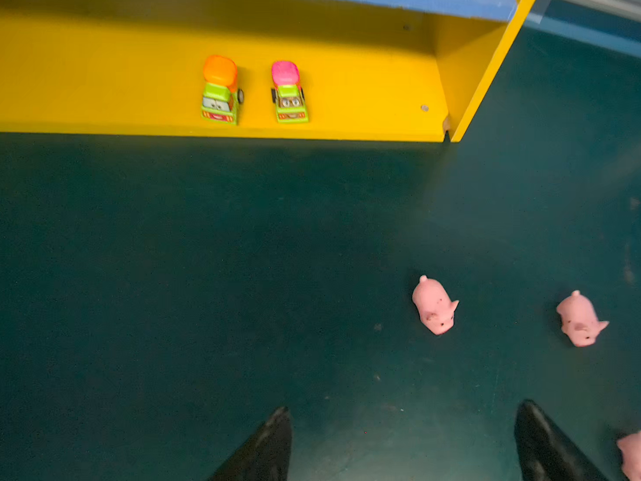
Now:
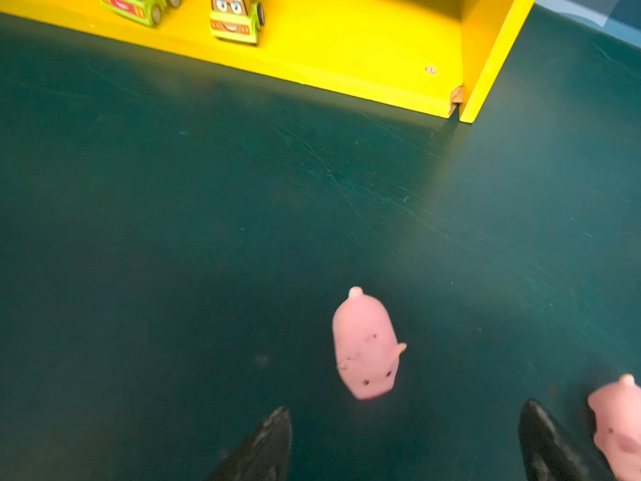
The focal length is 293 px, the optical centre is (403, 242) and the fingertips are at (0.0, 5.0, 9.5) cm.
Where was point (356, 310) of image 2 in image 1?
[428, 288]
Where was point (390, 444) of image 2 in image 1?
[457, 354]
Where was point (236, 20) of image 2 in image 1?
[296, 110]
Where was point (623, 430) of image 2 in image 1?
[575, 319]
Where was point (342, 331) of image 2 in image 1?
[423, 301]
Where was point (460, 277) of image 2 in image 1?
[472, 253]
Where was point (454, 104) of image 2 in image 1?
[445, 131]
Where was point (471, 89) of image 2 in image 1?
[458, 119]
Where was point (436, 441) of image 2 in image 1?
[480, 347]
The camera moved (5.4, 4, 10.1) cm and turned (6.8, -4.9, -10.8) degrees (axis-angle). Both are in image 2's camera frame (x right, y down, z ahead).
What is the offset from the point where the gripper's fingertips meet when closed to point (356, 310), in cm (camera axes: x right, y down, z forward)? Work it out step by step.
Match in image 1: (428, 288)
Lens distortion: small
With the camera's turn undone = (428, 288) rotated by (-6.8, 4.9, 10.8) degrees = (442, 331)
Disparity in x = 442 - 356 = 86 px
Pixels from centre = 442 - 403 = 39 px
Depth = (focal length * move right - pixels from centre * move ahead) / disparity = (293 * 5.4 - 39 * 10.1) / 86 = (1582.2 - 393.9) / 86 = 1188.3 / 86 = 13.8 cm
Right of the camera: about -2.2 cm
Down from the camera: about 3.0 cm
From the fingertips = (right, down, depth) - fingertips = (-2.2, 3.0, 13.8) - (0.0, 5.0, 9.5) = (-2.2, -2.0, 4.3) cm
Between the fingers? no
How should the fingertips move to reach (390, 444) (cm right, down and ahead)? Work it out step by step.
Match in image 1: (457, 354)
Lens distortion: small
With the camera's turn undone = (457, 354) rotated by (-6.8, 4.9, 10.8) degrees = (460, 410)
Disparity in x = 460 - 390 = 70 px
Pixels from centre = 460 - 403 = 57 px
Depth = (focal length * move right - pixels from centre * move ahead) / disparity = (293 * 5.4 - 57 * 10.1) / 70 = (1582.2 - 575.7) / 70 = 1006.5 / 70 = 14.4 cm
Right of the camera: about -0.6 cm
Down from the camera: about 9.3 cm
From the fingertips = (right, down, depth) - fingertips = (-0.6, 9.3, 14.4) - (0.0, 5.0, 9.5) = (-0.6, 4.3, 4.9) cm
Between the fingers? no
